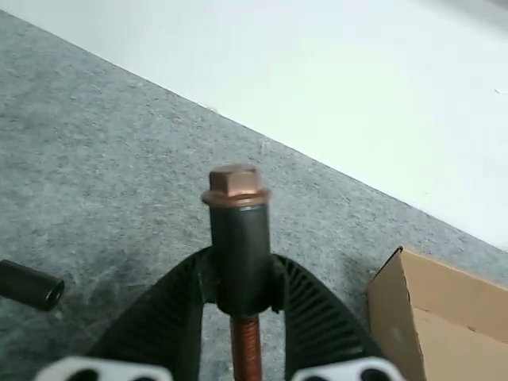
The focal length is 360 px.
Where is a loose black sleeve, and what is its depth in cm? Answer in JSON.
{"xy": [31, 284], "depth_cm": 18.7}
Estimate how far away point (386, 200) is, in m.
0.432
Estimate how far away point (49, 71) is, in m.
0.398
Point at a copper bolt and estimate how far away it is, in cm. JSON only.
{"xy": [234, 183], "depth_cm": 10.9}
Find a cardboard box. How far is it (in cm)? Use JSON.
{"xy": [444, 313], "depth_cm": 29.2}
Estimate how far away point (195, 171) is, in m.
0.343
